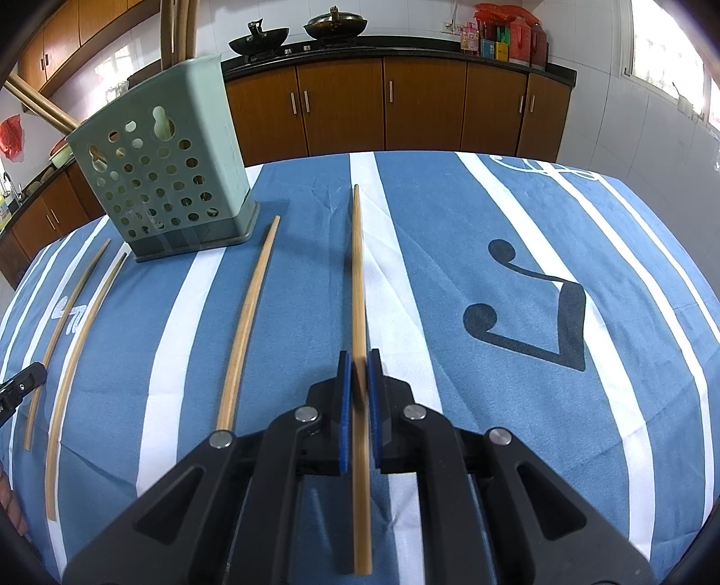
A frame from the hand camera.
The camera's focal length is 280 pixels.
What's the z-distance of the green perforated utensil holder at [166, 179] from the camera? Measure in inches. About 5.7 in.
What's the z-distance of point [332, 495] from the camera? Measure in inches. About 3.5 in.
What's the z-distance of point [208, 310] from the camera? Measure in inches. About 6.1 in.
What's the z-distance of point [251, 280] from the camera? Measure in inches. About 6.7 in.
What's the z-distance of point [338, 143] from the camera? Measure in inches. About 46.0 in.
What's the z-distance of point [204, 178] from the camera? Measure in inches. About 5.9 in.
